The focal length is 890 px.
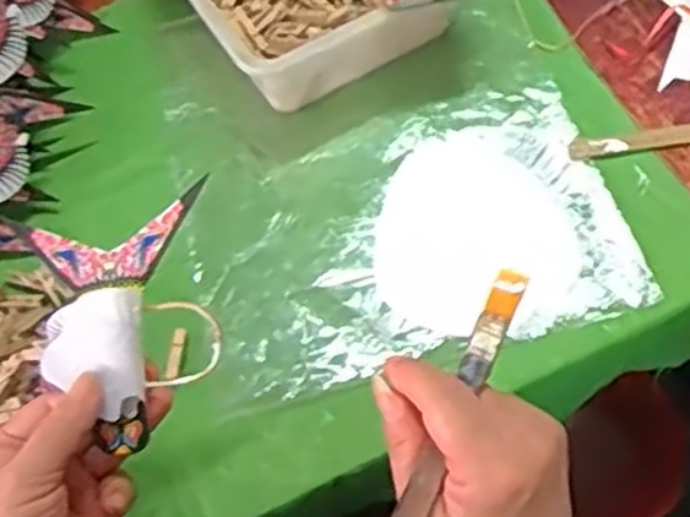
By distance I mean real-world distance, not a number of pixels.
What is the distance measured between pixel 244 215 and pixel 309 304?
3.34 inches

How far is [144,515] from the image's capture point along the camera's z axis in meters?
0.533

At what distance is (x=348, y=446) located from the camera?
21.35 inches

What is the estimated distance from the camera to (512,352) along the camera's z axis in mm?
560

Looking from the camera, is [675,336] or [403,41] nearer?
[675,336]

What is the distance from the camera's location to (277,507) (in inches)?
21.09

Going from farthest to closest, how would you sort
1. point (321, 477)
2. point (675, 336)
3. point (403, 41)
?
point (403, 41), point (675, 336), point (321, 477)

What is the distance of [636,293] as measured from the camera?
0.577 metres

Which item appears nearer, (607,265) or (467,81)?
(607,265)

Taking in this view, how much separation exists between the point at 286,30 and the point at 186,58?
8.1 centimetres

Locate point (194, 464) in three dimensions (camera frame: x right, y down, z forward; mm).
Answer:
(-92, 126, 548)

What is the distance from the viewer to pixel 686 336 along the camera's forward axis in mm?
611

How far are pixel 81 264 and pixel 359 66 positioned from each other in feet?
0.977

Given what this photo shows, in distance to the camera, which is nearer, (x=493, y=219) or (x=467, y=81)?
(x=493, y=219)

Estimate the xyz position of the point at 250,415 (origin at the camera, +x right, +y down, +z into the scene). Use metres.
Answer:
(-0.059, 0.098, 0.559)

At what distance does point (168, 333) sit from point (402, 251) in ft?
0.541

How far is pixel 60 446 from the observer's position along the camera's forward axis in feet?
1.360

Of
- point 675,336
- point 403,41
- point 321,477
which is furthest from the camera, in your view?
point 403,41

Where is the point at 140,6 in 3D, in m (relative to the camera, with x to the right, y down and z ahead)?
(-0.170, -0.209, 0.746)

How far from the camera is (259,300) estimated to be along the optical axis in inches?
23.48

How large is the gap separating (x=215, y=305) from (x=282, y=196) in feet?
0.309

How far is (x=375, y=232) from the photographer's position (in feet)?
2.033

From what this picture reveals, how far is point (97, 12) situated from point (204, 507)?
1.392 feet
